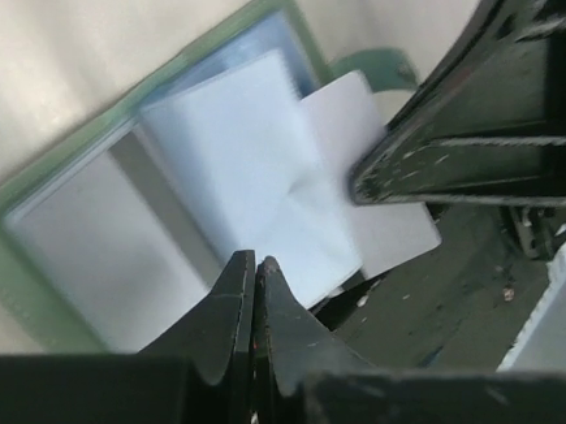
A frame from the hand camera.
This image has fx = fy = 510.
farther item, the spot at [234, 286] vs the spot at [415, 165]: spot at [415, 165]
the spot at [525, 128] camera depth (cm): 18
the spot at [506, 9] range from camera (cm): 17
closer to viewer the spot at [531, 393] vs the spot at [216, 68]: spot at [531, 393]
3D distance between the spot at [415, 165] and the spot at [525, 128] (cm): 4
